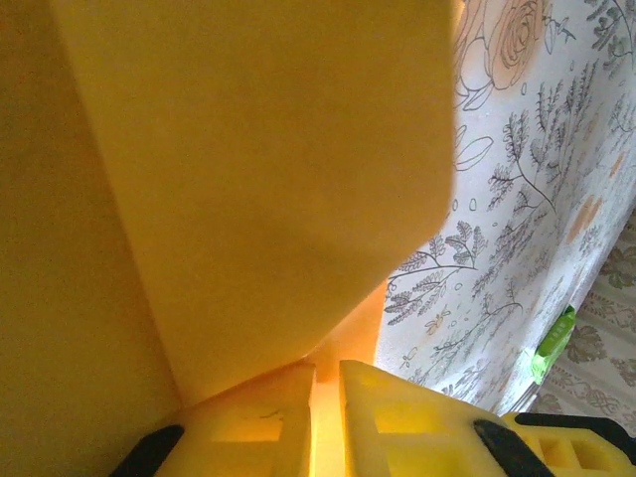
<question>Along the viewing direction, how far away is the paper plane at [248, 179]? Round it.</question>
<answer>~6 cm</answer>
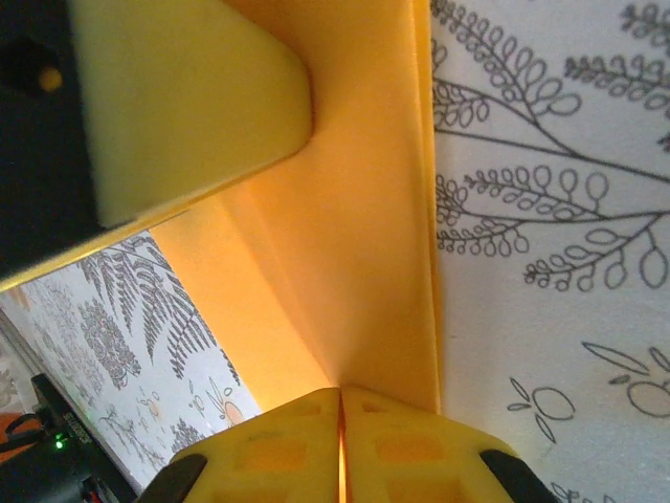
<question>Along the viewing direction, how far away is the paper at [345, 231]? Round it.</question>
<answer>~8 cm</answer>
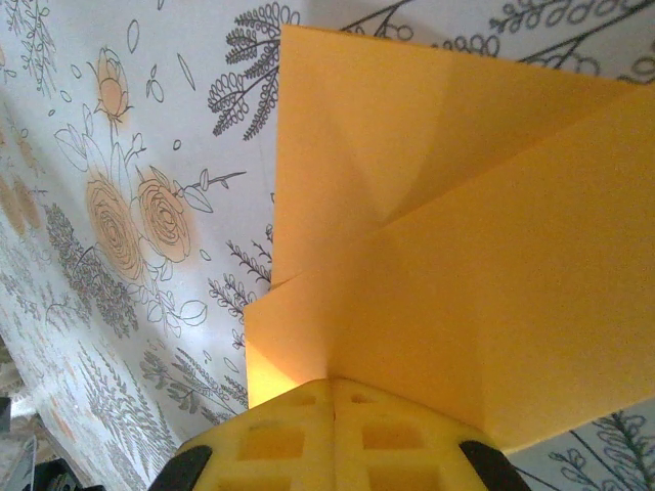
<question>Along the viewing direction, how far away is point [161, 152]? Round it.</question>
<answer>~11 cm</answer>
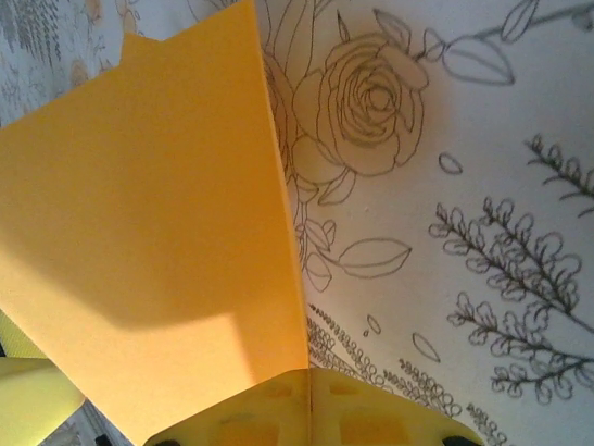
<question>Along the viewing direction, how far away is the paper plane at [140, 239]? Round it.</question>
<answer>~10 cm</answer>
